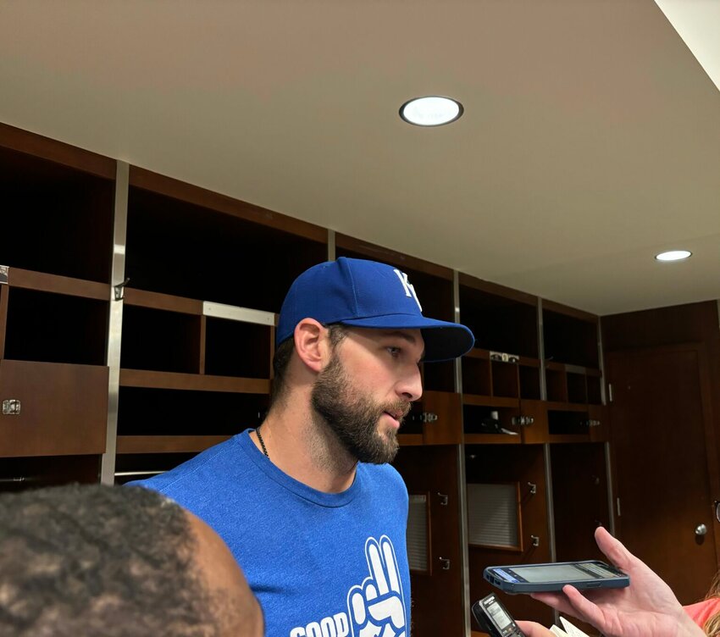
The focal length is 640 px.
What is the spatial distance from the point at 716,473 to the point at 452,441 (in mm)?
1542

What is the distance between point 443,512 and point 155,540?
2.50m

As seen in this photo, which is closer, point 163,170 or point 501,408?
point 163,170

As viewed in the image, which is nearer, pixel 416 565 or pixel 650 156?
pixel 650 156

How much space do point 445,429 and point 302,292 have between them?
1.51 m

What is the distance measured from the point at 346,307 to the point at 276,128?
0.58 metres

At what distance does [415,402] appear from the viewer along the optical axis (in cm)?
237

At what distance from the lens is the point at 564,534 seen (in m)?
3.46

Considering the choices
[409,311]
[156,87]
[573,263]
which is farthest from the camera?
[573,263]

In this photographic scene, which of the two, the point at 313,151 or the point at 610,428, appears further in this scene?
the point at 610,428

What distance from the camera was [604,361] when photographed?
11.7 feet

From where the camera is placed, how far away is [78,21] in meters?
1.01

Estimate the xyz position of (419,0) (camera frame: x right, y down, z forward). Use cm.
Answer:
(9, -48, 96)

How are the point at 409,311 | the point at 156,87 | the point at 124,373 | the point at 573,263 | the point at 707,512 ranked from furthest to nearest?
the point at 707,512, the point at 573,263, the point at 124,373, the point at 156,87, the point at 409,311

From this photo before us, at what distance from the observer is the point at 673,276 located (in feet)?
9.17

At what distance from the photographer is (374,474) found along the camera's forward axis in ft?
3.74

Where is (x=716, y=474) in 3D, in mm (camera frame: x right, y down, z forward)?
(1729, 759, 3105)

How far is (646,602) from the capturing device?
0.99m

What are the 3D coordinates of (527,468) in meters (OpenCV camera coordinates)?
(0.81, 0.72, 3.10)

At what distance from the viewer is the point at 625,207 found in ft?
6.22

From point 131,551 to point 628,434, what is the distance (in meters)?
3.62

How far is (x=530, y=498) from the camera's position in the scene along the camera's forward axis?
306 cm

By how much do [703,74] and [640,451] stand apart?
2.63 meters
